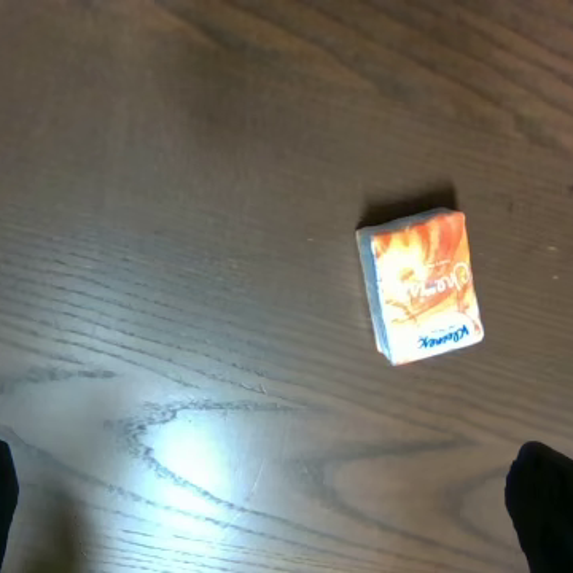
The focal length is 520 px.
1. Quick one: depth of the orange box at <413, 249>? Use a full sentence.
From the look of it, the orange box at <413, 249> is 26.1 centimeters from the camera.
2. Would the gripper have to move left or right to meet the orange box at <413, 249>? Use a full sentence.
In this image, the orange box at <413, 249> sits on the gripper's right.
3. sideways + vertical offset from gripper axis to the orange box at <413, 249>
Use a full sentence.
The sideways and vertical offset from the gripper's axis to the orange box at <413, 249> is 7.8 centimeters to the right and 2.5 centimeters down.
